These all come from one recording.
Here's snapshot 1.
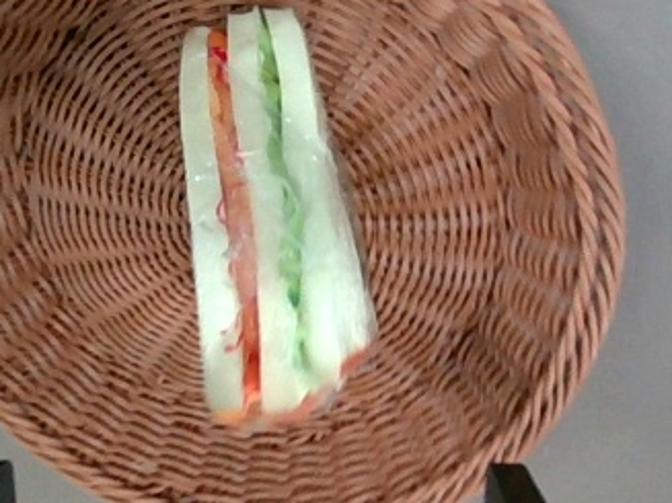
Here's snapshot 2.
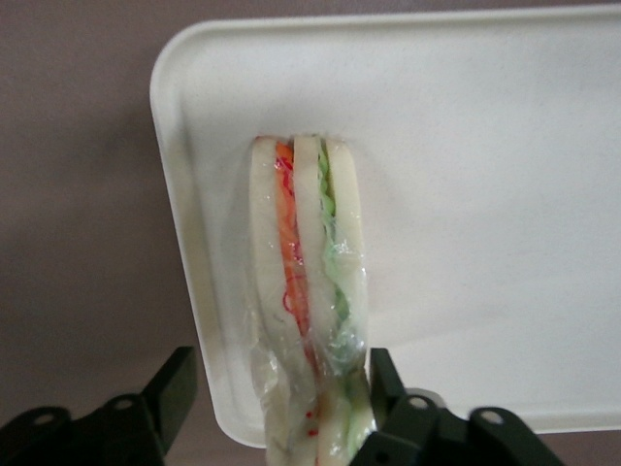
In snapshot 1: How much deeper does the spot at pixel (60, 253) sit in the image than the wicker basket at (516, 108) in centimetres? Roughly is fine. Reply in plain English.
Along the depth axis, the spot at pixel (60, 253) lies beyond the wicker basket at (516, 108) by 7 centimetres.
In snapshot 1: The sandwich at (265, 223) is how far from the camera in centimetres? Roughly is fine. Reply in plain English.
The estimated depth of the sandwich at (265, 223) from the camera is 26 centimetres.
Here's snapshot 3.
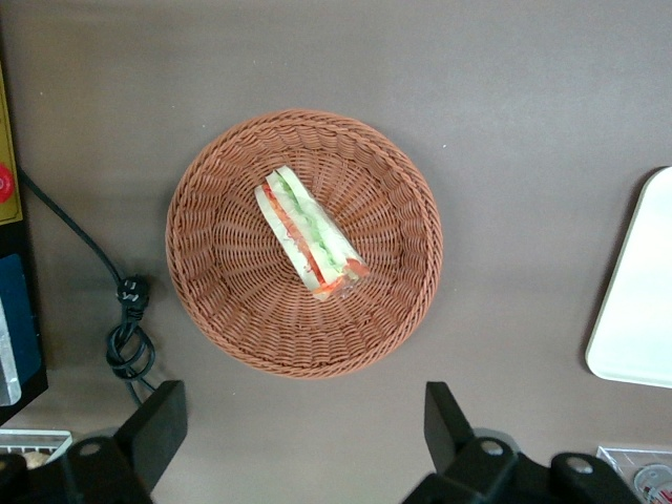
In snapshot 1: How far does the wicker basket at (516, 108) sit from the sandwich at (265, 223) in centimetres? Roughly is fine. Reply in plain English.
In the real scene, the sandwich at (265, 223) and the wicker basket at (516, 108) are separated by 11 centimetres, point to point.
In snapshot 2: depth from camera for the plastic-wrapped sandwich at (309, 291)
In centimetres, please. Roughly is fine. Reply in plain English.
The photo places the plastic-wrapped sandwich at (309, 291) at a depth of 15 centimetres.
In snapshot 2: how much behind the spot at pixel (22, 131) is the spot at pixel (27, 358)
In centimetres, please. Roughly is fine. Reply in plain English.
Along the optical axis, the spot at pixel (27, 358) is offset behind the spot at pixel (22, 131) by 6 centimetres.
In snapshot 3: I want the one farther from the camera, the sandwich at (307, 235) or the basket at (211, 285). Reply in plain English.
Between the sandwich at (307, 235) and the basket at (211, 285), the object deeper in the scene is the basket.
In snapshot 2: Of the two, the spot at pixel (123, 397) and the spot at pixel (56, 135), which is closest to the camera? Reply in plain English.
Out of the spot at pixel (123, 397) and the spot at pixel (56, 135), closest to the camera is the spot at pixel (123, 397).
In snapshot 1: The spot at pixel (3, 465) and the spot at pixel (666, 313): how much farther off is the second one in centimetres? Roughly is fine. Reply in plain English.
Seen from the camera, the spot at pixel (666, 313) lies further off than the spot at pixel (3, 465) by about 22 centimetres.
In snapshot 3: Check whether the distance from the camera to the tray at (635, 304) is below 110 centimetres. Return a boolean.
true
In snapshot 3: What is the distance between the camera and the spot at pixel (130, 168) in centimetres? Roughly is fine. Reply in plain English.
Seen from the camera, the spot at pixel (130, 168) lies at a depth of 47 centimetres.
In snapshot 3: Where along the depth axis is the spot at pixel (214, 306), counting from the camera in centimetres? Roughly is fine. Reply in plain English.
Seen from the camera, the spot at pixel (214, 306) lies at a depth of 47 centimetres.
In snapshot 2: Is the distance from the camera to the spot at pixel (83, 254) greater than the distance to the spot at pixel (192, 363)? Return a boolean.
true
